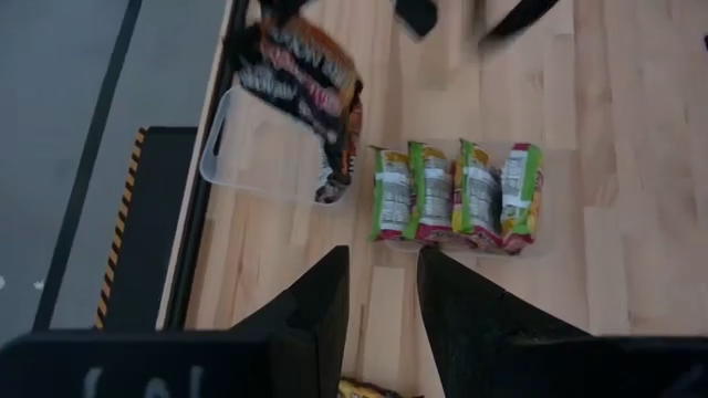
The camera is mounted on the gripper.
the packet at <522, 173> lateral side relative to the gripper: right
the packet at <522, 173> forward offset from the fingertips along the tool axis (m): 0.268
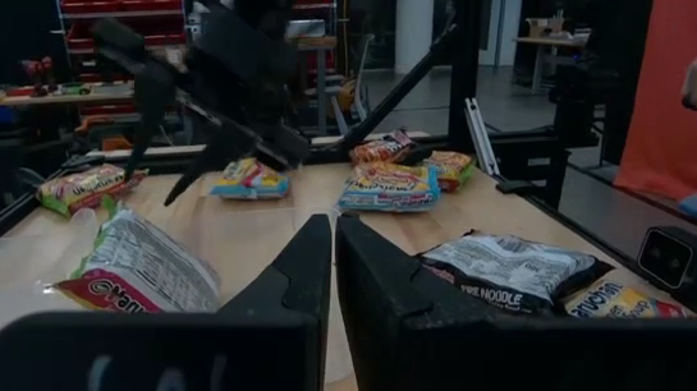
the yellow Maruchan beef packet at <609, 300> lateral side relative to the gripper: right
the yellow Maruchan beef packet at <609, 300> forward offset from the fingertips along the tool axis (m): 0.184
